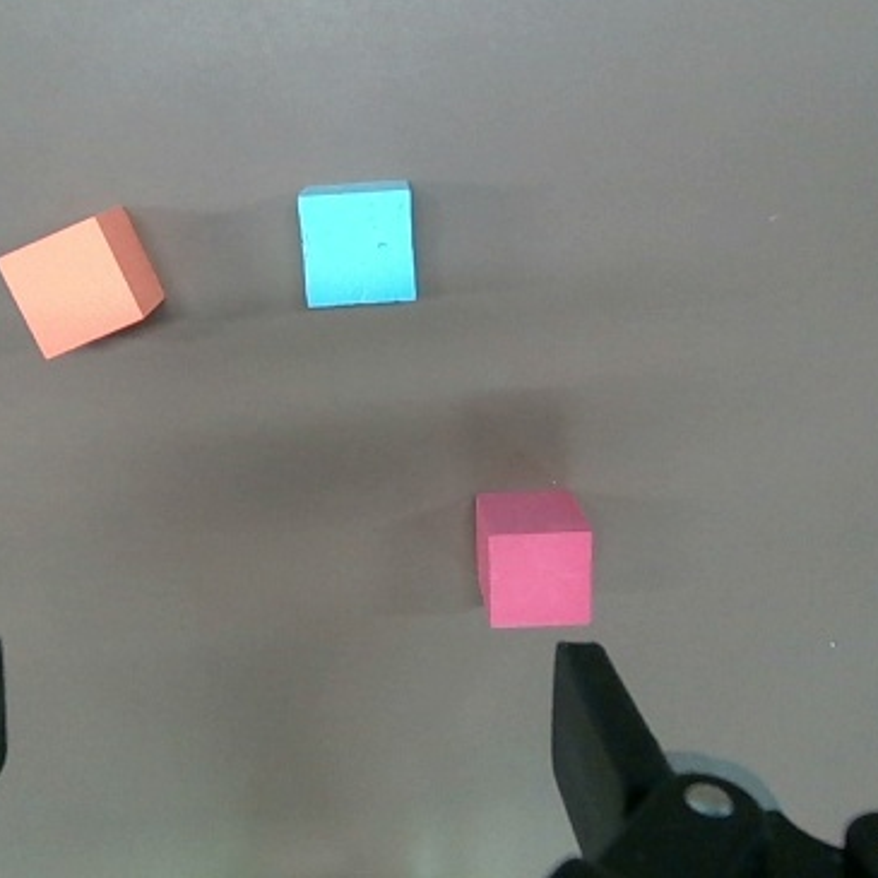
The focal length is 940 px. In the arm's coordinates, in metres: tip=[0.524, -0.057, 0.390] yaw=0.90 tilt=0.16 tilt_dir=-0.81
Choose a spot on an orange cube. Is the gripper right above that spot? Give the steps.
Orange cube: at (85, 282)
Where the gripper would land: (334, 274)
Error right in the image ≈ -0.132 m
Error up in the image ≈ -0.001 m
Image right, in the arm's axes = (cos(yaw), sin(yaw)) = (cos(0.90), sin(0.90)) = (0.622, 0.783)
Image up, in the arm's axes = (-sin(yaw), cos(yaw)) = (-0.783, 0.622)
Move = error right × image right + error up × image up = -0.132 × (0.622, 0.783) + (-0.001) × (-0.783, 0.622) = (-0.081, -0.104) m
New position = tip + move = (0.524, -0.057) + (-0.081, -0.104) = (0.443, -0.161) m
Distance to move = √((-0.081)² + (-0.104)²) = 0.132 m
Lined up (within 0.02 m)? 0.132 ≥ 0.02, so no
